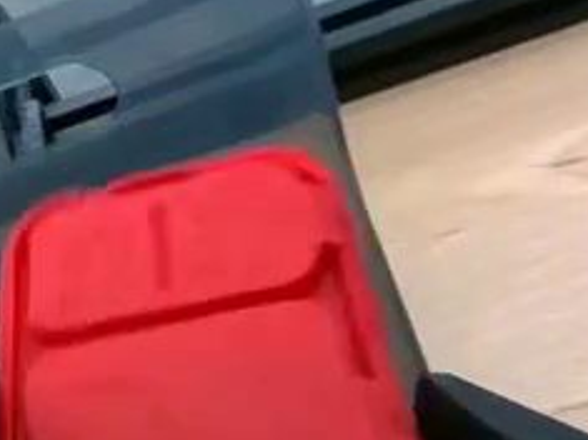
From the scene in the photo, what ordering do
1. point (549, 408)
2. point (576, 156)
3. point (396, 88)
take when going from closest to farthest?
1. point (549, 408)
2. point (576, 156)
3. point (396, 88)

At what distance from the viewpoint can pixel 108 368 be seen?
0.094 meters

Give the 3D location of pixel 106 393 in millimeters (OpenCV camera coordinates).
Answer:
(-22, 21, 93)

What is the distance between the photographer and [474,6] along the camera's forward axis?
0.751ft

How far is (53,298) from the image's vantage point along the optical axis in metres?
0.100

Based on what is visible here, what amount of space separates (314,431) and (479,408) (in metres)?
0.020

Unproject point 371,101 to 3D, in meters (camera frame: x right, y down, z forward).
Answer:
(0.020, -0.033, 0.237)

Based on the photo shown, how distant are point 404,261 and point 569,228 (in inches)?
1.44

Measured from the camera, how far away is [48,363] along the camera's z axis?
95mm

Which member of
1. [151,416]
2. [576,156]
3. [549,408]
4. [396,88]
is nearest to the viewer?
[151,416]

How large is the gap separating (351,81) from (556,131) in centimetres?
5.4

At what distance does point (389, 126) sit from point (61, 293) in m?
0.145

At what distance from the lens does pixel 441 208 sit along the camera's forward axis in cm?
21.3

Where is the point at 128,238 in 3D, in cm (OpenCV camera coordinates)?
(-2.2, 0.2, 10.6)

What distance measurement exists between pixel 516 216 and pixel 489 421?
4.73 inches

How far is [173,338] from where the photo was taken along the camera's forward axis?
96 mm

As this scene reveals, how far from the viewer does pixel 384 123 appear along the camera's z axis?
0.761 feet

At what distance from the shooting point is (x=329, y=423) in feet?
0.293

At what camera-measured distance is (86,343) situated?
97mm

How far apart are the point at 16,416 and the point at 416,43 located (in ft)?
0.560

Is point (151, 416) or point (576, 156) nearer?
point (151, 416)

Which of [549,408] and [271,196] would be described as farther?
[549,408]

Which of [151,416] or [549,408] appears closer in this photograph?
[151,416]
